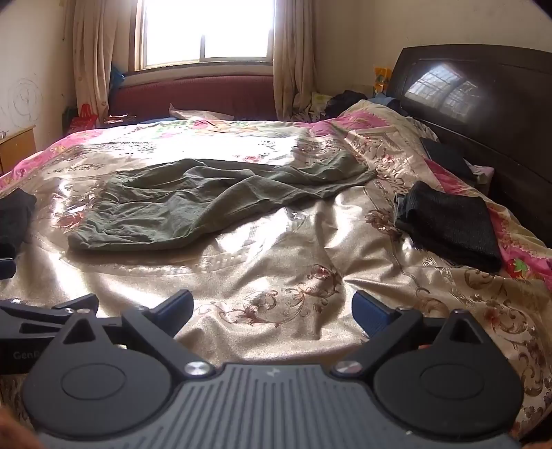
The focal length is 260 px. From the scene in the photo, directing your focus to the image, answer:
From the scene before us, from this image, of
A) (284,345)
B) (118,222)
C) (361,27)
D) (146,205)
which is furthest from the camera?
(361,27)

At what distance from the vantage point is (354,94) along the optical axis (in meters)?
1.602

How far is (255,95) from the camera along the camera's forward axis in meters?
2.011

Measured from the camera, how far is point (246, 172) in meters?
0.540

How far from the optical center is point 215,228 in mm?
389

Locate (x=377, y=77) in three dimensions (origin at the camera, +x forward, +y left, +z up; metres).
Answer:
(1.419, -0.716, 1.053)

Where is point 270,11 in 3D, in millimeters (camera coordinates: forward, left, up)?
(1806, 17, 2123)

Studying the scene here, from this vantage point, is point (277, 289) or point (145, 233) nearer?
point (277, 289)

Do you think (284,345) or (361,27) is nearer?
(284,345)

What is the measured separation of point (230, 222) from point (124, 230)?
178 millimetres

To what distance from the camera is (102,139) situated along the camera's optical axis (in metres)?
0.994

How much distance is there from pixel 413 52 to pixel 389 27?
576mm

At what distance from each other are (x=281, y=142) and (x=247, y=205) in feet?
1.573

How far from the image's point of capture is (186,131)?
3.417 feet

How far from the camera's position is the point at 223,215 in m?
0.405

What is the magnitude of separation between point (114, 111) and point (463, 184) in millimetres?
2638

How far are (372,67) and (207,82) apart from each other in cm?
139.4

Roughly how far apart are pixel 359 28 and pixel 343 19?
6.99 inches

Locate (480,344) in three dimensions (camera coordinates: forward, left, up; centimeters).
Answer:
(5.7, -6.7, -3.6)

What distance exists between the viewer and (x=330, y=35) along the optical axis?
5.680 feet

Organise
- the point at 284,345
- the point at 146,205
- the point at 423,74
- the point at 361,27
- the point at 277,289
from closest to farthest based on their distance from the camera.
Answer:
the point at 284,345, the point at 277,289, the point at 146,205, the point at 423,74, the point at 361,27

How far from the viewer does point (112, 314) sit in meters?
0.234

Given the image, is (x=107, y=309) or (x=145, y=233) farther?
(x=145, y=233)
